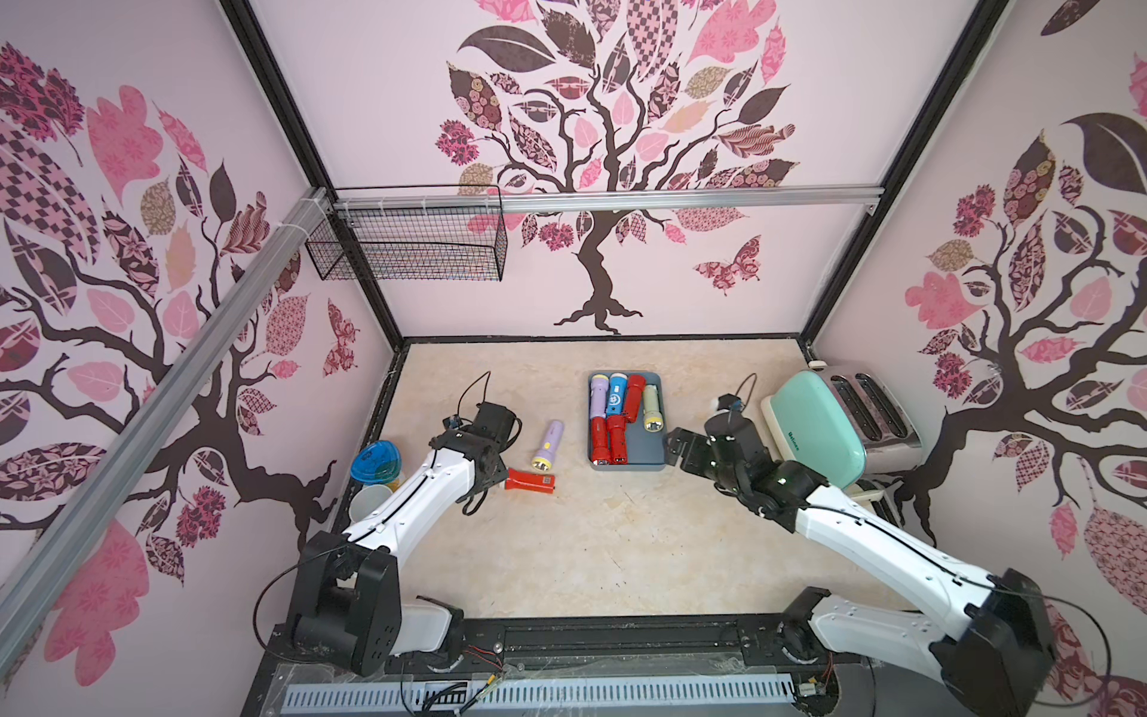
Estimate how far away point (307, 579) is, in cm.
42.7
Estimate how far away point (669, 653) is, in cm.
74.5
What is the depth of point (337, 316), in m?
0.996
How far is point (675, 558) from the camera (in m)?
0.857
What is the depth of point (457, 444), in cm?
61.6
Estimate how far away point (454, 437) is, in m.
0.625
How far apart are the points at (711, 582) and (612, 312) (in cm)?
71.9
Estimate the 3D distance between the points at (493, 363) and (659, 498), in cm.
57.0
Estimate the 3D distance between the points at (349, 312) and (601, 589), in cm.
82.2
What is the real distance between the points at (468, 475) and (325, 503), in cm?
55.3
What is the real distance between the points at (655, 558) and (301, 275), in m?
0.899
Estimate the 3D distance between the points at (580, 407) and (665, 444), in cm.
34.7
